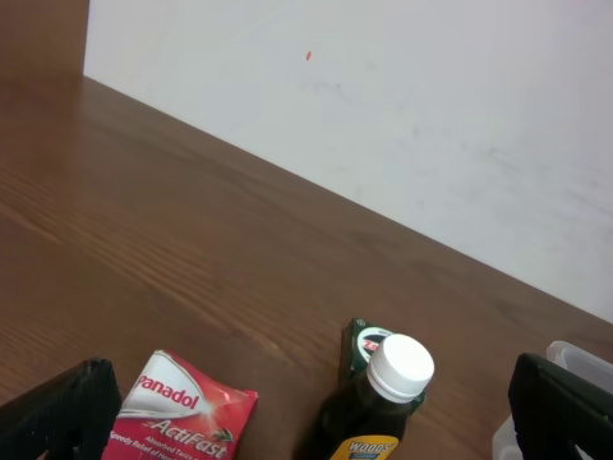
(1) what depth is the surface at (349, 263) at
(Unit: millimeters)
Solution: 479
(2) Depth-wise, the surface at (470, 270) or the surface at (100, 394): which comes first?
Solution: surface at (100, 394)
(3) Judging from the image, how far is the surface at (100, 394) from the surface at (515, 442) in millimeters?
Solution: 331
